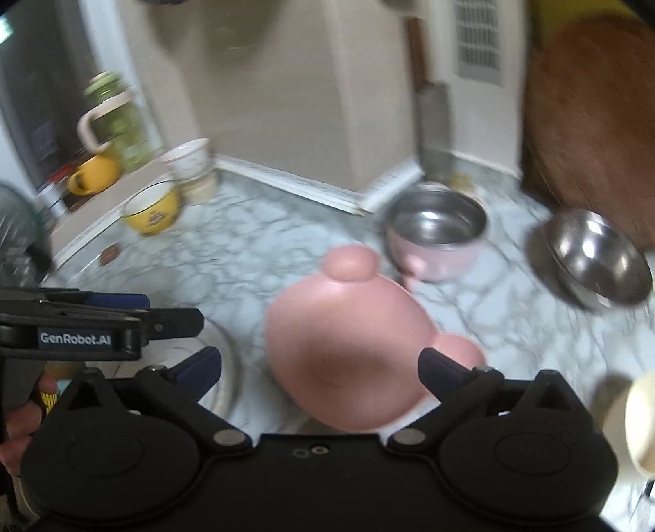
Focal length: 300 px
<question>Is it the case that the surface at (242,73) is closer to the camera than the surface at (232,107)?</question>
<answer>Yes</answer>
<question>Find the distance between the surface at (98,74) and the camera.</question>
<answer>~0.415 meters</answer>
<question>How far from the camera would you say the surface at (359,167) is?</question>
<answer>~0.369 meters</answer>
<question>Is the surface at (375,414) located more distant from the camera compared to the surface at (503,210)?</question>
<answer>No</answer>
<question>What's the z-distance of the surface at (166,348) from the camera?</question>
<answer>~0.334 meters</answer>
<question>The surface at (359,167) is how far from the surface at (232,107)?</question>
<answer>~0.284 meters</answer>
